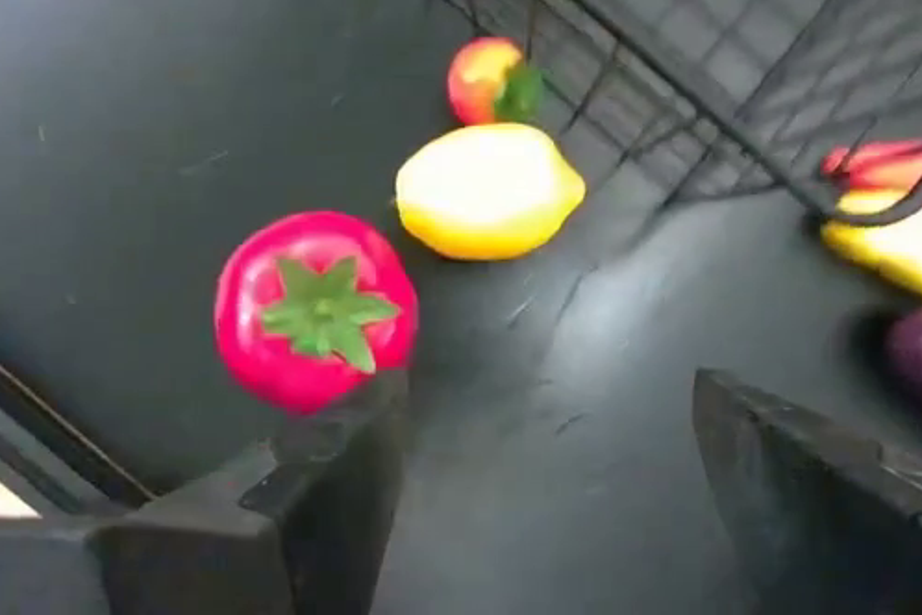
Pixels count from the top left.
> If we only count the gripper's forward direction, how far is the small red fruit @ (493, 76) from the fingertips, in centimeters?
14.6 cm.
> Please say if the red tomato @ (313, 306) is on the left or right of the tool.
Should be left.
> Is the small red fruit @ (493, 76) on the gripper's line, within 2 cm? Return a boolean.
False
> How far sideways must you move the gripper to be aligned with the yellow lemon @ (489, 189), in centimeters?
Something like 1.4 cm to the left.
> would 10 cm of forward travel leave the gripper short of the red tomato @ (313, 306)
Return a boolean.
False
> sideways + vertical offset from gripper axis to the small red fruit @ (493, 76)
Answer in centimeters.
Go 1.3 cm to the left and 5.3 cm up.
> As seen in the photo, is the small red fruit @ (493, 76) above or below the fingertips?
The small red fruit @ (493, 76) appears above the fingertips in the photo.
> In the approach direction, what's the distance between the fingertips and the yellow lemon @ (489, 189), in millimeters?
Looks like 115 mm.
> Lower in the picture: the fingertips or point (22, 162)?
In the picture, the fingertips appear lower than point (22, 162).
